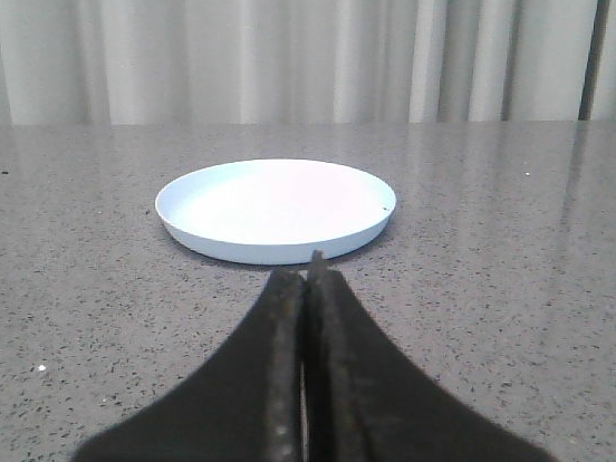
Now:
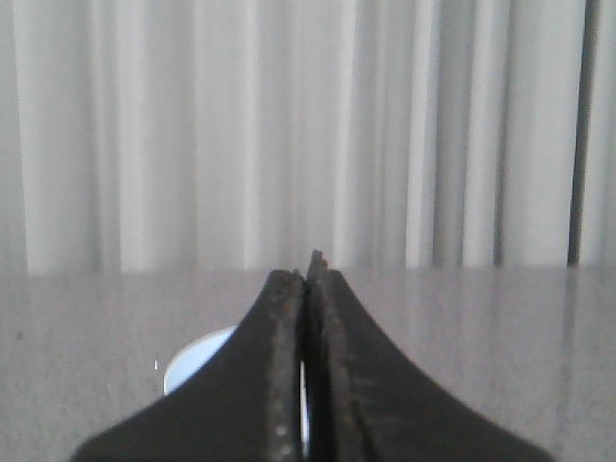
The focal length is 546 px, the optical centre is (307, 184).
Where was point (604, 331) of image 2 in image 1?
[615, 169]
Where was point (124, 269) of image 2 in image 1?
[114, 122]
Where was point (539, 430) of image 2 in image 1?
[548, 244]
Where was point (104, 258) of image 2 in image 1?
[92, 109]
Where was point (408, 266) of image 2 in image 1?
[412, 120]
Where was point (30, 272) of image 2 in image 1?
[15, 124]
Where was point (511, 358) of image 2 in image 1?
[519, 190]
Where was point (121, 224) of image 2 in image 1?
[107, 72]
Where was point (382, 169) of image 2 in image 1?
[387, 14]
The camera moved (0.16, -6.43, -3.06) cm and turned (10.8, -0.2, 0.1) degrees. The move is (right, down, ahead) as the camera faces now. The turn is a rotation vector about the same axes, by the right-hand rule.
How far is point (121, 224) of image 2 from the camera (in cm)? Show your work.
Same point in image 1: (107, 72)
Lens distortion: small
Corrected for the turn = (107, 72) rotated by (-10.8, 0.2, -0.1) degrees = (113, 177)
Disparity in y = 177 - 224 = -47 px
Pixels from centre = 177 - 184 = -7 px
Depth = (focal length * move down - pixels from centre * move ahead) / disparity = (546 * (-6.43) - (-7) * (-3.06)) / (-47) = (-3510.78 - 21.42) / (-47) = -3532.2 / (-47) = 75.2 cm
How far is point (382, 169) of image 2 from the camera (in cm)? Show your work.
Same point in image 1: (387, 14)
Lens distortion: small
Corrected for the turn = (387, 14) rotated by (-10.8, 0.2, -0.1) degrees = (386, 122)
Disparity in y = 122 - 169 = -47 px
Pixels from centre = 122 - 184 = -62 px
Depth = (focal length * move down - pixels from centre * move ahead) / disparity = (546 * (-6.43) - (-62) * (-3.06)) / (-47) = (-3510.78 - 189.72) / (-47) = -3700.5 / (-47) = 78.7 cm
